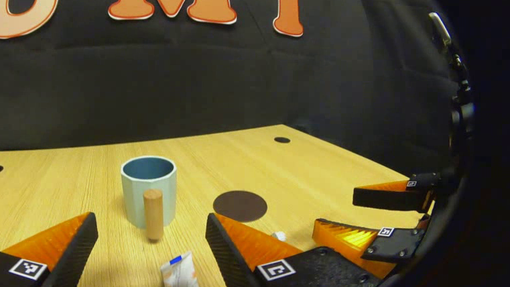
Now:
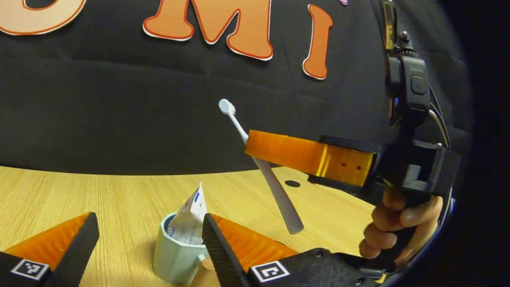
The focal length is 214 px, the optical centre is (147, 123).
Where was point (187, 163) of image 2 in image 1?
[172, 127]
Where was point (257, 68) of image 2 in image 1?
[223, 31]
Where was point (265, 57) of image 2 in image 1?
[229, 21]
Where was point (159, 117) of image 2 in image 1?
[137, 88]
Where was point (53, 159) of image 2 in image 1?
[55, 135]
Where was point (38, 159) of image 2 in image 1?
[44, 136]
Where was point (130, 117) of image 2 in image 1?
[112, 91]
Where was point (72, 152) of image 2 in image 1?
[69, 127]
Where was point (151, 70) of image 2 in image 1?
[122, 49]
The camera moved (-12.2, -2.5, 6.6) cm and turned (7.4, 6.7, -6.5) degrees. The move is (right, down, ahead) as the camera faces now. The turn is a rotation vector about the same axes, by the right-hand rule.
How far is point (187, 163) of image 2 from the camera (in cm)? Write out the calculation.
In image 1: (172, 127)
Lens distortion: too large to triangulate
Depth ≈ 60.3 cm
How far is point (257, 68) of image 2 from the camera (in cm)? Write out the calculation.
In image 1: (223, 31)
Lens distortion: too large to triangulate
Depth ≈ 54.1 cm
